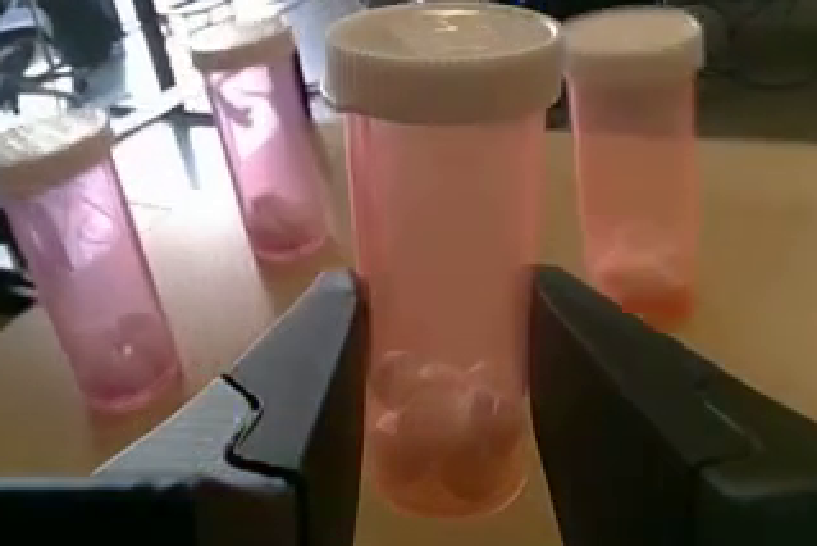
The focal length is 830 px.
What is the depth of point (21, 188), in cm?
15.8
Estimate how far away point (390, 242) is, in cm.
9.6
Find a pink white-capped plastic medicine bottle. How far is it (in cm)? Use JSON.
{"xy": [244, 52], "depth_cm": 20.0}
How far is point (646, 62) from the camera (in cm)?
14.7
